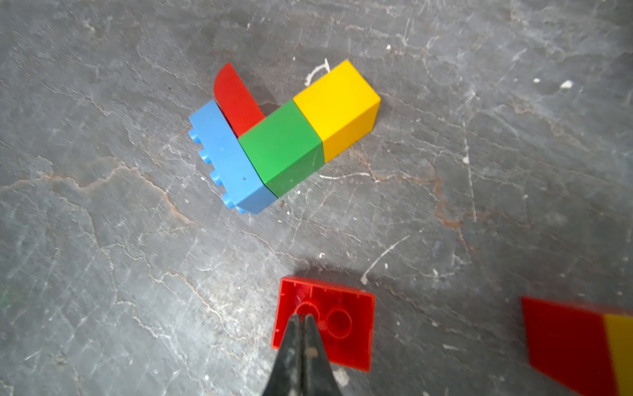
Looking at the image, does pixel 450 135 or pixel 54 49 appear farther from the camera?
pixel 54 49

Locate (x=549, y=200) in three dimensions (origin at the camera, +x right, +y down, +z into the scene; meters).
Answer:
(0.139, 0.001, 0.126)

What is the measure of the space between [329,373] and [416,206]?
0.334 feet

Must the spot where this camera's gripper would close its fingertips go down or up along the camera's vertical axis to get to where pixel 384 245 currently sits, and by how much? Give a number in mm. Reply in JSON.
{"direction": "up", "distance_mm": 24}

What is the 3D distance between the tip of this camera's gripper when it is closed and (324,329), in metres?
0.02

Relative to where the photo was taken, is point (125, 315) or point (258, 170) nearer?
point (258, 170)

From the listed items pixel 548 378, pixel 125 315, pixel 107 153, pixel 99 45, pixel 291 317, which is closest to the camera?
pixel 291 317

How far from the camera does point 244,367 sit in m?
0.13

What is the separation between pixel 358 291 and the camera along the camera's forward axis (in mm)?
112

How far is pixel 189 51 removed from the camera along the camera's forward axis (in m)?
0.19

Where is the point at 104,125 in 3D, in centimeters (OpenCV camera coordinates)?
(-16.8, -5.7, 18.5)

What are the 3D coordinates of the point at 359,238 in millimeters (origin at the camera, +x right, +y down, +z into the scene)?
(34, 23, 136)

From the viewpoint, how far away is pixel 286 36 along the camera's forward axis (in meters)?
0.18

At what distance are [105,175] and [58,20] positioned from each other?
18.4 cm

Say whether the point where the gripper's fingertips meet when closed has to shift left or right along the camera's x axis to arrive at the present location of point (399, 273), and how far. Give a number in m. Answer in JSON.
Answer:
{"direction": "right", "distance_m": 0.054}

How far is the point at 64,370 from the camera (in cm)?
14.5

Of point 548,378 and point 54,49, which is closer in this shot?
point 548,378

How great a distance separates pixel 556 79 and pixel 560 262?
0.347 feet

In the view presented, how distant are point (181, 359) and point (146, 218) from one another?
3.61 inches

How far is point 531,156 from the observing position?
132 mm

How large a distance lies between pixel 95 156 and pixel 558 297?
0.32 metres

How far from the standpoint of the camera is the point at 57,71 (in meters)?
0.21

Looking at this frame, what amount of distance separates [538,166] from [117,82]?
31.7 centimetres

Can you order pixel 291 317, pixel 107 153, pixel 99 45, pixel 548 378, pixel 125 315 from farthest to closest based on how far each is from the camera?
1. pixel 99 45
2. pixel 107 153
3. pixel 125 315
4. pixel 548 378
5. pixel 291 317

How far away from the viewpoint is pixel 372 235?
0.445ft

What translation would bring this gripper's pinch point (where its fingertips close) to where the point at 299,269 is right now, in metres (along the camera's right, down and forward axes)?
(-0.004, -0.010, 0.043)

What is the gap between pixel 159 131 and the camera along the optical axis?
17.5 centimetres
